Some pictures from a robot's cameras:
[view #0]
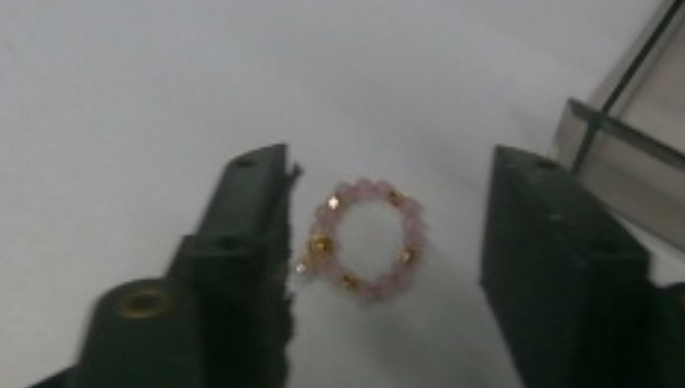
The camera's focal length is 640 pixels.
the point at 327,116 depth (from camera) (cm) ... 16.1
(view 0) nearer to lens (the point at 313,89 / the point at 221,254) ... point at 221,254
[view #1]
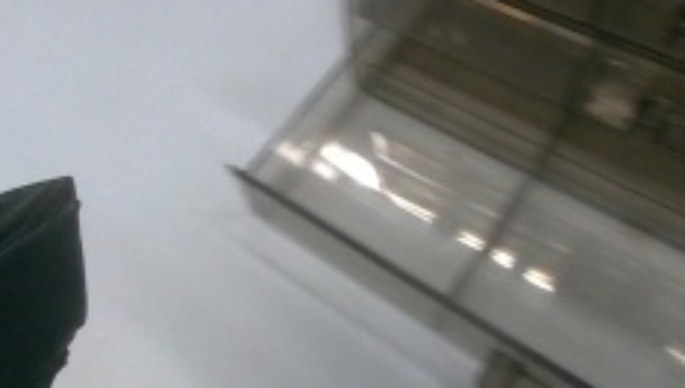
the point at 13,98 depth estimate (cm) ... 26.8
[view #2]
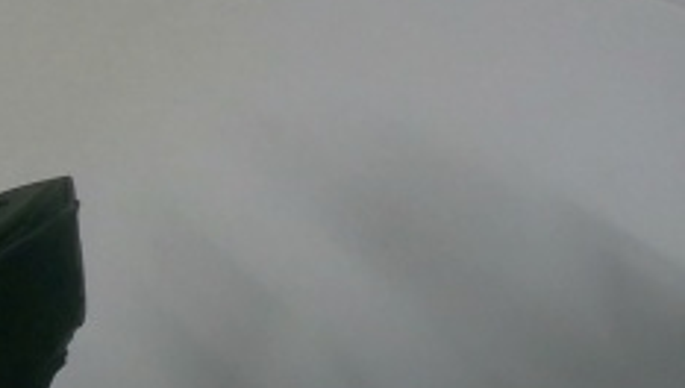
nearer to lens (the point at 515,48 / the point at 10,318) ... point at 10,318
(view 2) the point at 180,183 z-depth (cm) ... 16.6
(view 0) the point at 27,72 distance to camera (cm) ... 17.8
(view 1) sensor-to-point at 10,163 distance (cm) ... 25.0
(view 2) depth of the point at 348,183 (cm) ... 16.1
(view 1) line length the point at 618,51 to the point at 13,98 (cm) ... 23.7
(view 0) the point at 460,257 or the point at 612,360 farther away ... point at 460,257
